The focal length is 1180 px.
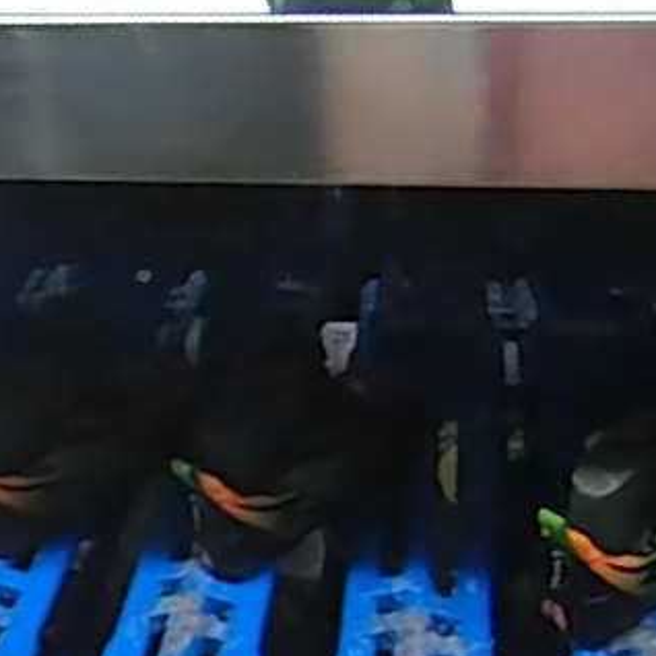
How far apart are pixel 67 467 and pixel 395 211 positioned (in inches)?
16.61

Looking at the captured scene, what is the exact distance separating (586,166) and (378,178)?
0.574 feet

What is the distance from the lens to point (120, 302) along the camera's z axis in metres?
1.274

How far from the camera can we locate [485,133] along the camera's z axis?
94.4 cm

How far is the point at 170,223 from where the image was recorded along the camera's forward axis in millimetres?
1223

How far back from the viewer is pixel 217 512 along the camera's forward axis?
2.458 ft

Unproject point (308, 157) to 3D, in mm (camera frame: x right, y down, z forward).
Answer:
(-17, -150, 1021)

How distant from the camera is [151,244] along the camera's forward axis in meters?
1.242

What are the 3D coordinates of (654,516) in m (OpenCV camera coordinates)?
(0.195, 0.110, 0.727)

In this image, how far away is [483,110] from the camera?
3.076 feet

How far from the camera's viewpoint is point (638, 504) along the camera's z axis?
0.719m

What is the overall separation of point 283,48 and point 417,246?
8.89 inches

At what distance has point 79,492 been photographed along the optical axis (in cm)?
78.9

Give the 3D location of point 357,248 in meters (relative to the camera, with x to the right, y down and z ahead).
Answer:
(0.028, -0.076, 1.098)

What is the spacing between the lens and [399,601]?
76.8 centimetres

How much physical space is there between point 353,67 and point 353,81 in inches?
0.52

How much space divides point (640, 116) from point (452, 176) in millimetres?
157

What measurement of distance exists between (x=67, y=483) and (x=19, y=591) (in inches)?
2.95
